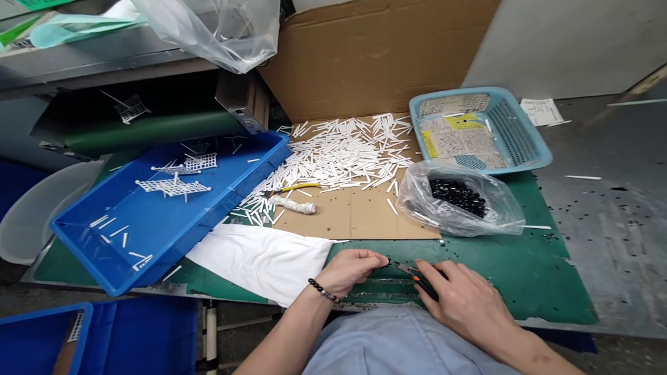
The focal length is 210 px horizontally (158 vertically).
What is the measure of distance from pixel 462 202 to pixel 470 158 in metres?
0.165

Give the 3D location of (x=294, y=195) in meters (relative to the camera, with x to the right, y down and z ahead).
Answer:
(-0.093, 0.027, 0.499)

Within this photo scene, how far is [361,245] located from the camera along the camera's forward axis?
410 millimetres

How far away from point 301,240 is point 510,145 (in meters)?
0.529

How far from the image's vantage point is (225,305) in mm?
1280

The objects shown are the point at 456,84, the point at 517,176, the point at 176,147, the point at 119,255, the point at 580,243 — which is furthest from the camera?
the point at 176,147

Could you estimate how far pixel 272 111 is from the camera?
0.662m

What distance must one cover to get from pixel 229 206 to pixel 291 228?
0.188 m

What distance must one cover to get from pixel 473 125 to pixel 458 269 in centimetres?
45.4

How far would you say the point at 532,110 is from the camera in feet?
1.676

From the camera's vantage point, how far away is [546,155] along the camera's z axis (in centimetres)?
37.5

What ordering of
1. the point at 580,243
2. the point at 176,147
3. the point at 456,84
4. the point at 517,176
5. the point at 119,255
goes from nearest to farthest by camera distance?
the point at 580,243 < the point at 517,176 < the point at 456,84 < the point at 119,255 < the point at 176,147

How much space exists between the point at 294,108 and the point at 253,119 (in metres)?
0.167

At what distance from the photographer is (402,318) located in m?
0.245

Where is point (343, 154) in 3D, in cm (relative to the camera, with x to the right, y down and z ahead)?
(2.7, -10.7, 53.8)

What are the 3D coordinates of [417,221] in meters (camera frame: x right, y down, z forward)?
(0.167, 0.091, 0.402)

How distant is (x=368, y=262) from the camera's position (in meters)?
0.301

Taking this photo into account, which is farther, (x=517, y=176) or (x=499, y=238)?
(x=517, y=176)

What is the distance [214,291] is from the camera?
42.4cm

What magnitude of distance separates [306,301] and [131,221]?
60.9cm

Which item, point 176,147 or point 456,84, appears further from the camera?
point 176,147

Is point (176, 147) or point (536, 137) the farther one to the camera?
point (176, 147)

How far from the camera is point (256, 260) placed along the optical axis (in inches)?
17.02
